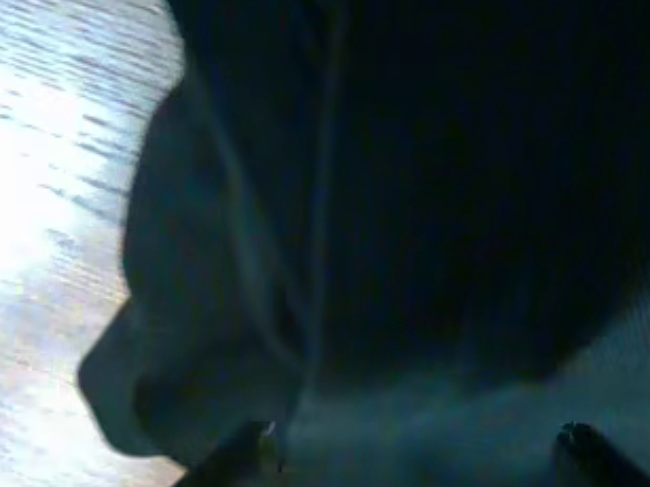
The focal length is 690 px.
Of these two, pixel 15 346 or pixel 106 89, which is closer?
pixel 106 89

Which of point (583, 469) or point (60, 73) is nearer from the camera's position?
point (583, 469)

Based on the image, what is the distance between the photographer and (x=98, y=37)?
0.560 ft

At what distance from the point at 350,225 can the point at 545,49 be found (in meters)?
0.05

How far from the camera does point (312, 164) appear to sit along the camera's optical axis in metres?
0.14

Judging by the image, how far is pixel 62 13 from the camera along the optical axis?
0.560ft

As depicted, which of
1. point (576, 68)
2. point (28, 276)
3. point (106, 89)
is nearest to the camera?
point (576, 68)

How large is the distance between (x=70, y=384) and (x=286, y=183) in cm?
13.8

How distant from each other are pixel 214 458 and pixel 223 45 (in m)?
0.09

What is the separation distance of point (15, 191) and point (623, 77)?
0.546 ft

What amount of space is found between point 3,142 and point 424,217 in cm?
12.5

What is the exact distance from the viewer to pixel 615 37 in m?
0.11

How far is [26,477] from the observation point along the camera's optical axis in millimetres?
279

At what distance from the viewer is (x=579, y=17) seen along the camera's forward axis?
0.366 feet

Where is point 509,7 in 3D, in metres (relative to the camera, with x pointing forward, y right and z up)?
(0.115, 0.032, 0.041)

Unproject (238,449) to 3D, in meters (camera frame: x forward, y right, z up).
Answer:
(0.085, -0.010, -0.024)

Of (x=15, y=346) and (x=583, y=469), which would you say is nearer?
(x=583, y=469)

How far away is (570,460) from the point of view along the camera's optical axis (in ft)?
0.28

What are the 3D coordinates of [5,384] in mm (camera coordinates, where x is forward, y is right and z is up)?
(253, -108, -48)

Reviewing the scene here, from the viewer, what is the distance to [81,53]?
17.5cm

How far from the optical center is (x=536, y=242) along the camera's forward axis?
0.13 metres

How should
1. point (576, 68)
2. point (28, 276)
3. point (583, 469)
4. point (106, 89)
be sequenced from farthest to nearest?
1. point (28, 276)
2. point (106, 89)
3. point (576, 68)
4. point (583, 469)

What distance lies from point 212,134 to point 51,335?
0.12 meters
